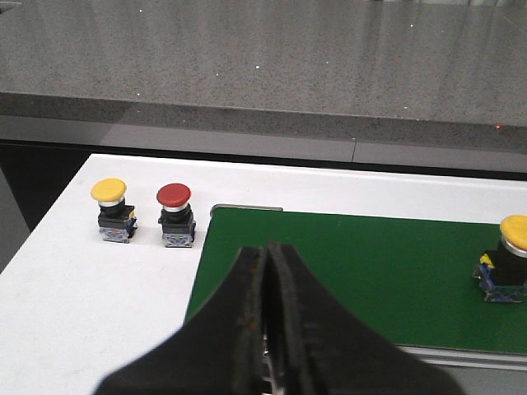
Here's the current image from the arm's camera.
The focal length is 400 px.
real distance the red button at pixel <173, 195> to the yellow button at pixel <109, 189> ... 7 centimetres.
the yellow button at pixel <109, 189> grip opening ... 4 centimetres.
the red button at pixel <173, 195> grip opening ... 4 centimetres.
